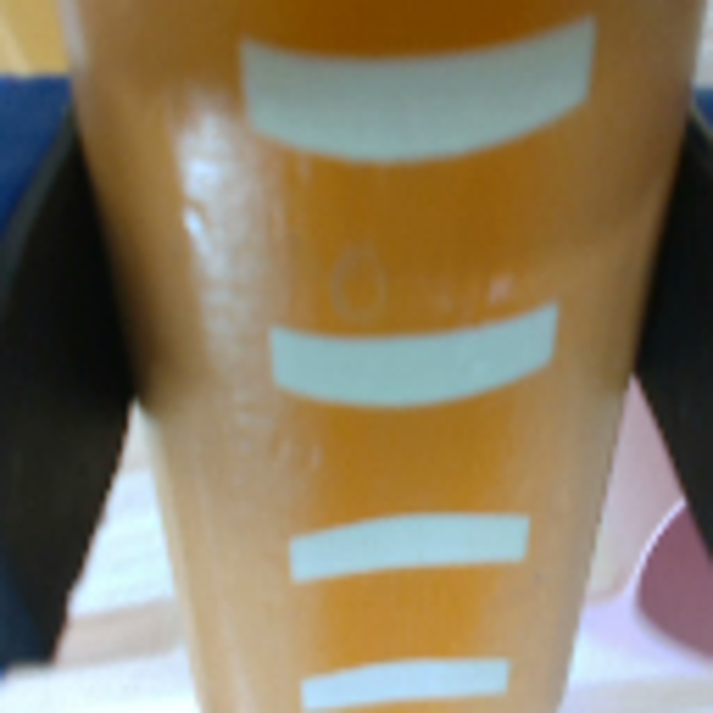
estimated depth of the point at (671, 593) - 238 mm
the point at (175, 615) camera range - 384 mm
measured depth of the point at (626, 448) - 215 mm
